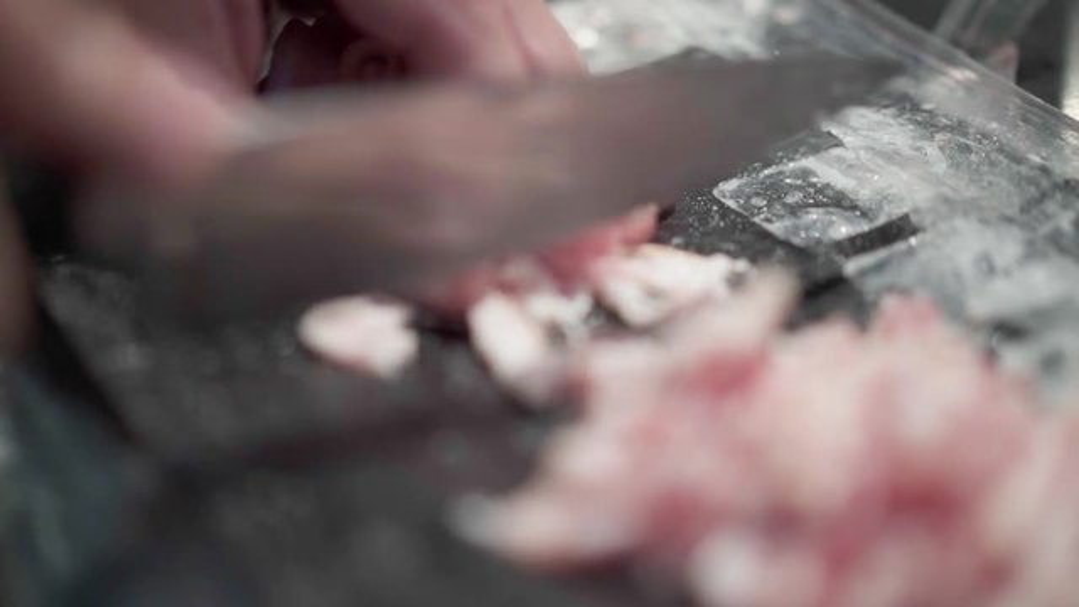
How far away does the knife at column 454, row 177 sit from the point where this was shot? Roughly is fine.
52 cm

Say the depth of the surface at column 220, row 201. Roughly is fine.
50 cm

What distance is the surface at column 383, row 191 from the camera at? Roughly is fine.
51 cm

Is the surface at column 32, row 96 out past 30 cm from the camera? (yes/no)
yes

